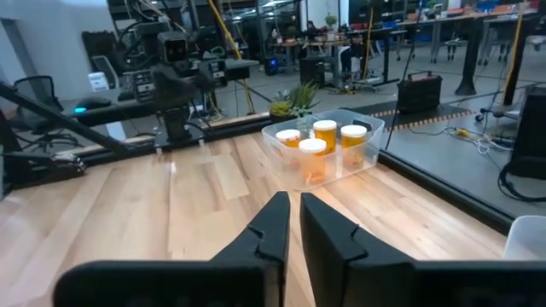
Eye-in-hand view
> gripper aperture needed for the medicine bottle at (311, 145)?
3.9 cm
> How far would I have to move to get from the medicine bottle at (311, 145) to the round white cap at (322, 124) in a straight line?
9.8 cm
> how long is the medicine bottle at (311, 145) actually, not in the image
7.6 cm
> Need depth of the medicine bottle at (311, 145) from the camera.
46.2 cm
